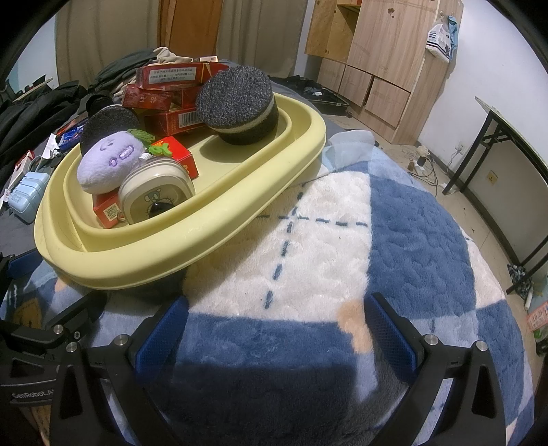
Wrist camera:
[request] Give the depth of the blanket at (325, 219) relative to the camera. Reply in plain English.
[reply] That's 14.2 centimetres.
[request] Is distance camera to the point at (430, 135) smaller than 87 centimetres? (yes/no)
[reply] no
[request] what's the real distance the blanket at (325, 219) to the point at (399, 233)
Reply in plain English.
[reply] roughly 5.7 centimetres
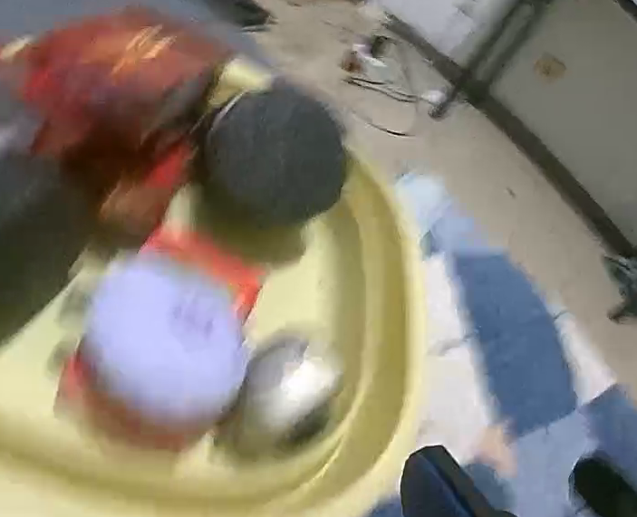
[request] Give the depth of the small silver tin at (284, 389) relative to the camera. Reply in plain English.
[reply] That's 20.0 centimetres.
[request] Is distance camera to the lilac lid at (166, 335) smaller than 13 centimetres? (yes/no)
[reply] no
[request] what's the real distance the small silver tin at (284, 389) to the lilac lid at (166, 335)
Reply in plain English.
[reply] roughly 5.2 centimetres
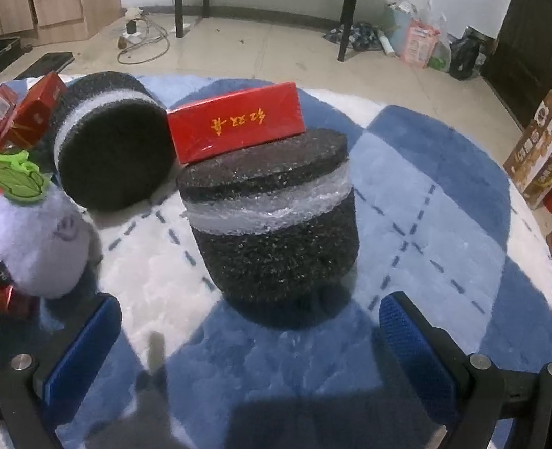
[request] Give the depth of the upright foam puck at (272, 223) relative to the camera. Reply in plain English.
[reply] That's 11.5 centimetres.
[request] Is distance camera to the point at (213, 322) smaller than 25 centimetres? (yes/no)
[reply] yes
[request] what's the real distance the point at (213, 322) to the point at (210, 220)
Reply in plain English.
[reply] roughly 6.2 centimetres
